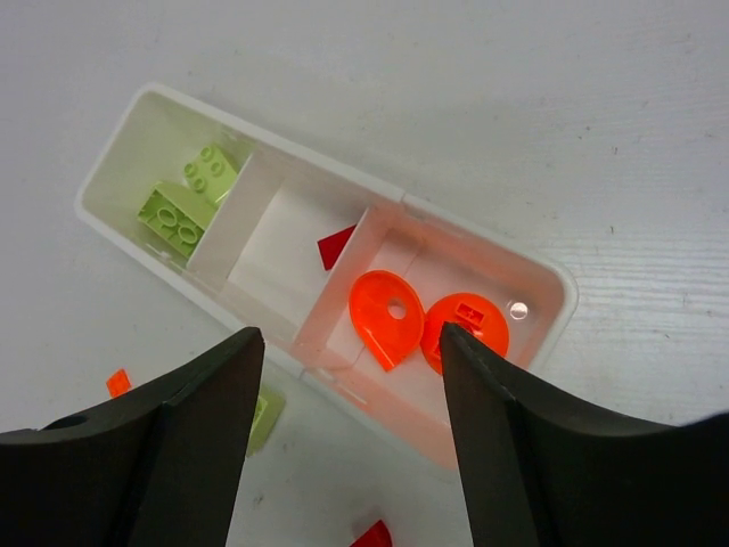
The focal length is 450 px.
Q1. Taking max over x of the image's centre point and the white tray at x=254, y=272, which would be picked, the centre or the object?
[1] the object [2] the centre
A1. 2

Q2. If I flick the white tray at x=254, y=272 sideways toward whichever left-or-right border of the image is closest, does it go left or right?
[1] right [2] left
A2. 2

